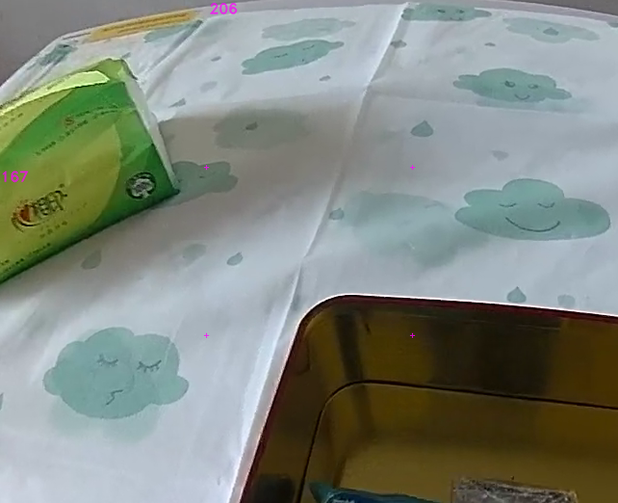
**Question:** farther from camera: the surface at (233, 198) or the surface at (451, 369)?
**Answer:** surface at (233, 198)

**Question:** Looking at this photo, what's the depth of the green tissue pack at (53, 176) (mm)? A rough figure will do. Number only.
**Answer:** 280

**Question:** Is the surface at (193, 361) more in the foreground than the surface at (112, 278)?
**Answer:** yes

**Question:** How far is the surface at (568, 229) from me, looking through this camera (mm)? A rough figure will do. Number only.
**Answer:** 246

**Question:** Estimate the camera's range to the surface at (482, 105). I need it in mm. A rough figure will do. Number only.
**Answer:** 327

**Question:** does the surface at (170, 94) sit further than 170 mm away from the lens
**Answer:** yes

